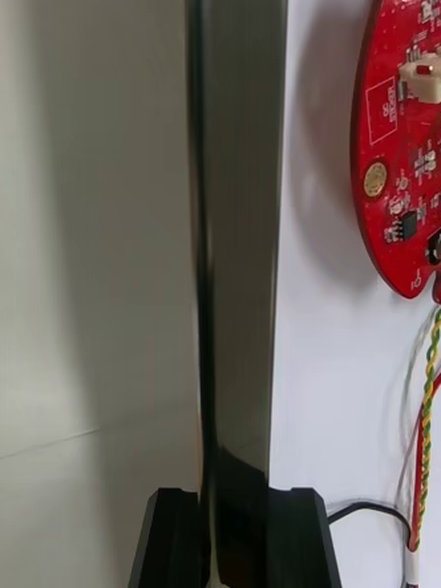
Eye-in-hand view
The estimated depth of pixel [257, 27] from the camera is 2.5 in.
The depth of pixel [40, 80] is 3.9 in.
From the lens, pixel [72, 463] is about 5.6 in away.
With pixel [61, 462] set to zero depth, pixel [371, 333] sits at 2.0 in.
In camera coordinates, pixel [44, 193] has a depth of 4.2 in.
